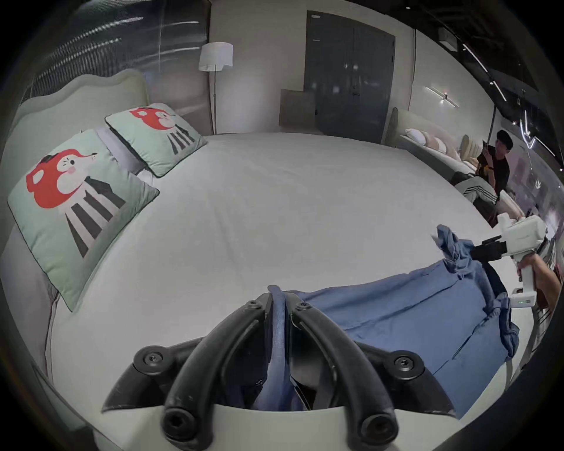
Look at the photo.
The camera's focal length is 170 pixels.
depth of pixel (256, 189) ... 0.430 m
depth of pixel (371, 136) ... 2.380 m
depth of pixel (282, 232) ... 0.316 m
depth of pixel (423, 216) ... 0.373 m
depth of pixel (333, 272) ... 0.252 m
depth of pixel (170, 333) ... 0.166 m
